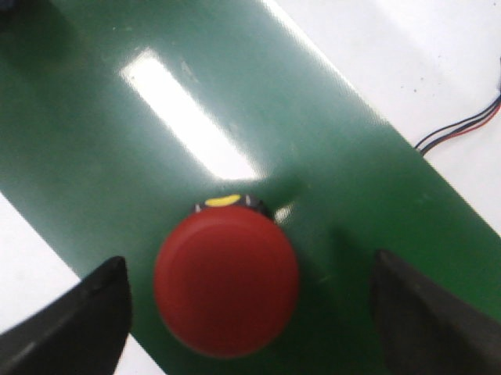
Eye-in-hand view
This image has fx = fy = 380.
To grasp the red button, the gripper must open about 0.045 m.
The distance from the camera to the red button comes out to 0.117 m.
